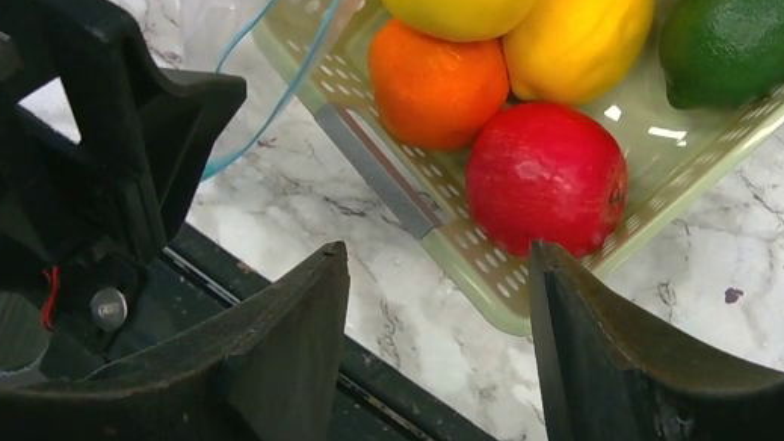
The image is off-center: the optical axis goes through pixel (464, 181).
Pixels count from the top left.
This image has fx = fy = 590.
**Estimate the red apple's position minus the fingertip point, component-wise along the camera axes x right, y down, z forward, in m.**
(0.042, -0.024, 0.109)

